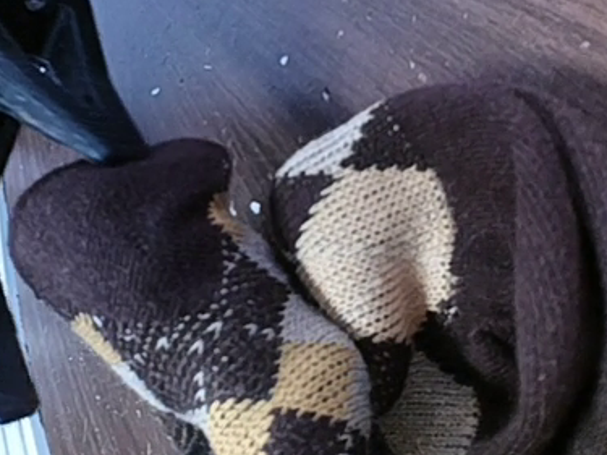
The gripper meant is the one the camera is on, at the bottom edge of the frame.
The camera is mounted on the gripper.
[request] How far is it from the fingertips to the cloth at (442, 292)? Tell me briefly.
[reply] Looks like 4.1 cm.
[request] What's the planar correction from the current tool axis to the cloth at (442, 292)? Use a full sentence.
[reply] The gripper should go 2.4 cm to the right and 3.2 cm up.
